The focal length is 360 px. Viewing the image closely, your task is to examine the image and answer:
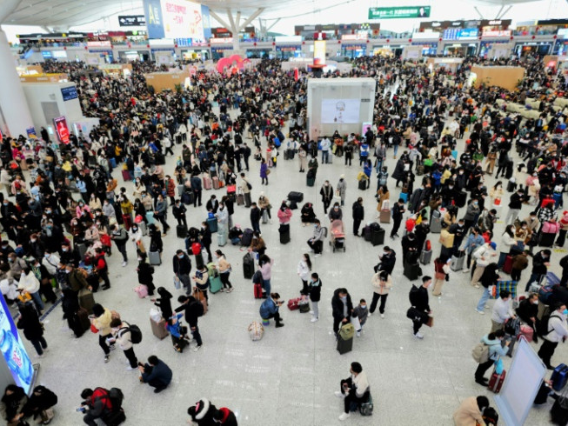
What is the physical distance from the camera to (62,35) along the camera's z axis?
76379 mm

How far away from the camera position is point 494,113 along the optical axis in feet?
71.4

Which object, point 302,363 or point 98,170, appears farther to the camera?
point 98,170

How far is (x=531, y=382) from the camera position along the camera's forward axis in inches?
193

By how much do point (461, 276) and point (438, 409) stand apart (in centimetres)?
414

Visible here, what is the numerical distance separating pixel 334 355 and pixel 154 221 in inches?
285

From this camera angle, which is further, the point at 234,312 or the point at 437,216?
the point at 437,216

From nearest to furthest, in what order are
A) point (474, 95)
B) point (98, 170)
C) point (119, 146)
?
point (98, 170) → point (119, 146) → point (474, 95)

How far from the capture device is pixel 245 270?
29.6 ft

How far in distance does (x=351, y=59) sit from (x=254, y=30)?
29.6 metres

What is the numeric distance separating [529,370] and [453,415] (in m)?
1.39

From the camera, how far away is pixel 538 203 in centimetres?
1239

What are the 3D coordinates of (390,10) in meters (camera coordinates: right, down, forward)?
(13.36, -25.52, 45.91)

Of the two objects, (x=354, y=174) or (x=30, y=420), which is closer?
(x=30, y=420)

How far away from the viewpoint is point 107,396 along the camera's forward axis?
5.25m

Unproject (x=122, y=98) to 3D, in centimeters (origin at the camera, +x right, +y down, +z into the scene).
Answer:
(-1381, -975, 3059)

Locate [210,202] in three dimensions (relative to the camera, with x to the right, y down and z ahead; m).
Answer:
(-2.16, -0.32, 10.64)

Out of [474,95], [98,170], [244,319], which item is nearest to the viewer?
[244,319]

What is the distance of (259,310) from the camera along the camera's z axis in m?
7.58

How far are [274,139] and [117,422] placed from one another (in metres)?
14.0

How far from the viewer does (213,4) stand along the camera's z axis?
48.0m

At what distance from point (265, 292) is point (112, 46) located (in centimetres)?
7526

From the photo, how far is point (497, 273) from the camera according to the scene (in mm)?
8461
